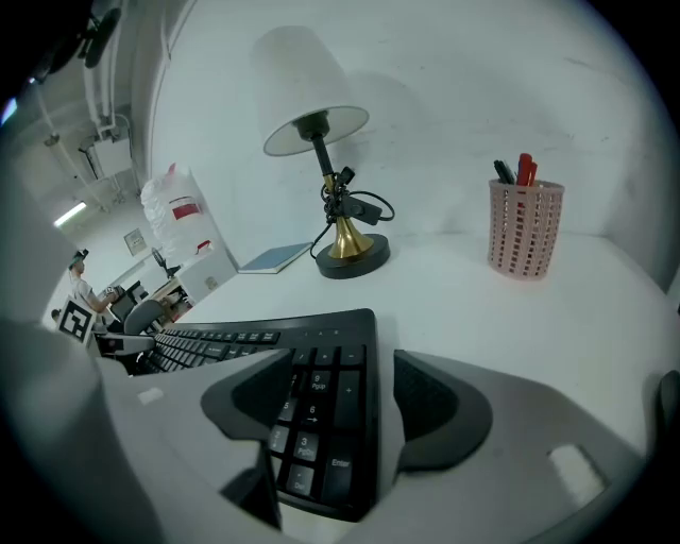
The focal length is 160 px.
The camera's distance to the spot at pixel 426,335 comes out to 0.130 metres.
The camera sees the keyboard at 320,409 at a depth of 0.088 metres.
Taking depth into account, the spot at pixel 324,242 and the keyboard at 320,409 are 0.379 metres apart.
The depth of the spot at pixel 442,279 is 0.179 metres.
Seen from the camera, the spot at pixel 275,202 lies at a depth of 0.437 metres.
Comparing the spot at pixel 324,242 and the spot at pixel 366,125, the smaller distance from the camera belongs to the spot at pixel 366,125.
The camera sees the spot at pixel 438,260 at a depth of 0.215 metres.
